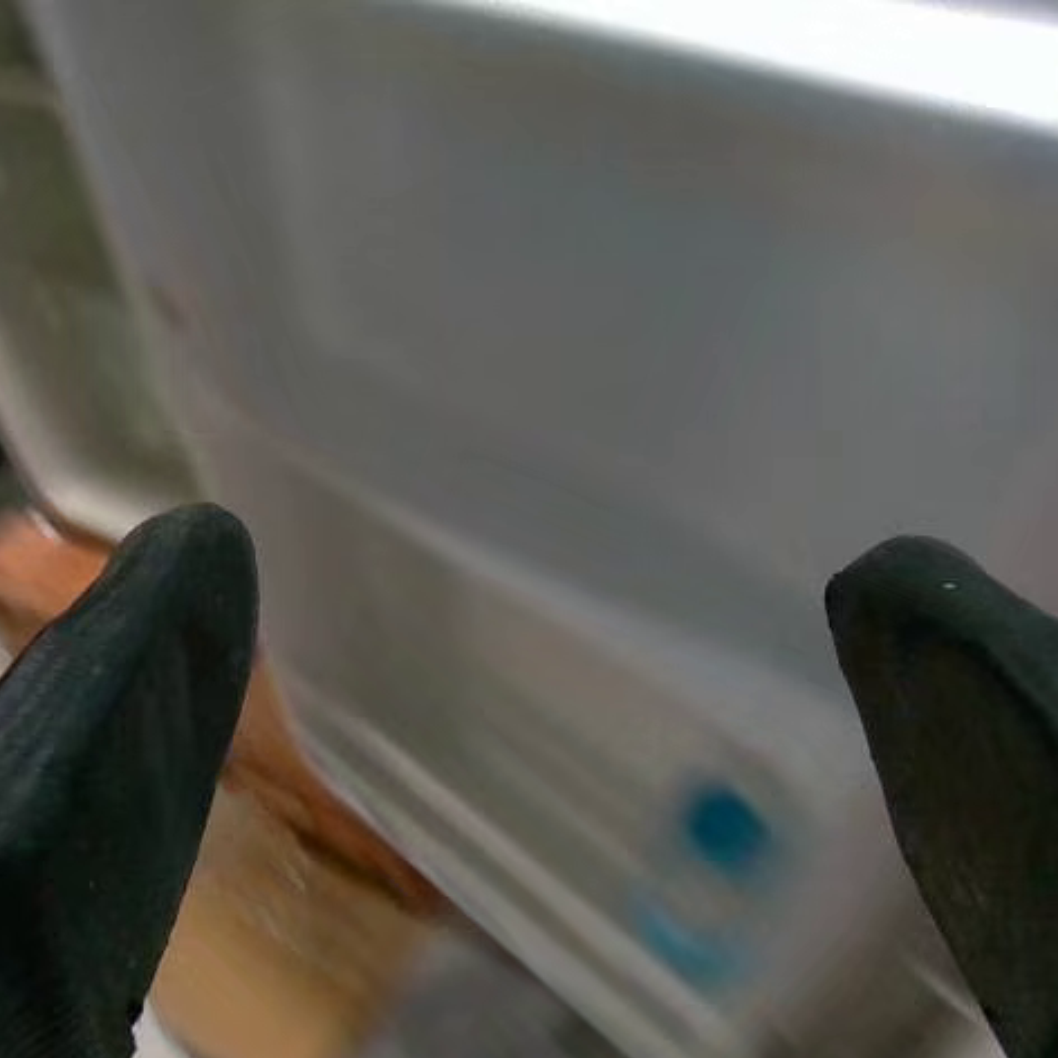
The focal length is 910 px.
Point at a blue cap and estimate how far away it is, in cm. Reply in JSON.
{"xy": [725, 830], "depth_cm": 38.4}
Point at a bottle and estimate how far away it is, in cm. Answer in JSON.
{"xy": [700, 908], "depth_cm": 41.4}
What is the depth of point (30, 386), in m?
0.854
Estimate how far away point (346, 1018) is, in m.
0.805
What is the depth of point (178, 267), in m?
0.384
